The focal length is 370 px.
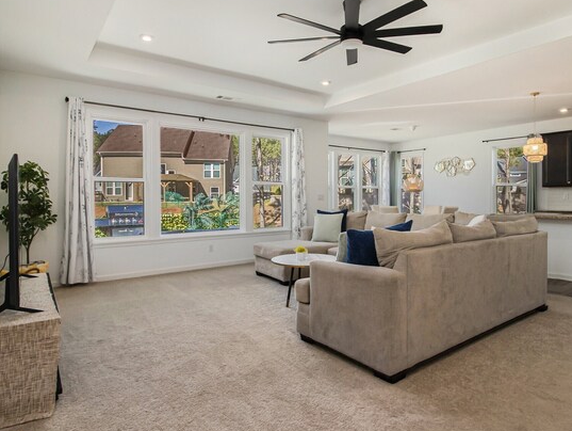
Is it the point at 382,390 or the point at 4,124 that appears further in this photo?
the point at 4,124

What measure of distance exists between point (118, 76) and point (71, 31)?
1250 mm

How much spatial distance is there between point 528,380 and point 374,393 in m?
1.04

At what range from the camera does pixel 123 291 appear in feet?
15.0

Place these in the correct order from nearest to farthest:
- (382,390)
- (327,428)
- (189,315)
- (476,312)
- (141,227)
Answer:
1. (327,428)
2. (382,390)
3. (476,312)
4. (189,315)
5. (141,227)

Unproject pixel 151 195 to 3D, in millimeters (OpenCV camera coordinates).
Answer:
(-2021, -302, 5558)

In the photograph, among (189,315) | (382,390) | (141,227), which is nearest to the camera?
(382,390)

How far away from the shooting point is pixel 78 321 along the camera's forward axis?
11.5 feet

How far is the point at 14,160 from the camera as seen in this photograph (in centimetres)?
214

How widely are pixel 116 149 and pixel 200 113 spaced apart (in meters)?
1.39

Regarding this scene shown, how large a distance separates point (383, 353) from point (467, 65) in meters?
3.38

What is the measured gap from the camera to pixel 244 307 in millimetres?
3920

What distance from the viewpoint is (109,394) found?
7.37 ft

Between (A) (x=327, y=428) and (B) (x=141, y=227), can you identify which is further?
(B) (x=141, y=227)

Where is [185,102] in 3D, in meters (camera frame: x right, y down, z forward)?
(-1.57, -1.77, 5.75)

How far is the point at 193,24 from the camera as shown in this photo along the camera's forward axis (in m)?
3.55

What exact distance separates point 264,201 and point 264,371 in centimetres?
465

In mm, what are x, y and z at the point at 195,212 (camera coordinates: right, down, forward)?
(-1519, -50, 6195)

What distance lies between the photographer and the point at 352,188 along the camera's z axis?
30.8 ft

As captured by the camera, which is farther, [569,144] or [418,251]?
[569,144]

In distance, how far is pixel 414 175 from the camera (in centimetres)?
947

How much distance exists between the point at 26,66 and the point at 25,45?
0.75 m

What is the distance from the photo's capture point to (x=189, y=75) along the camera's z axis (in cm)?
483
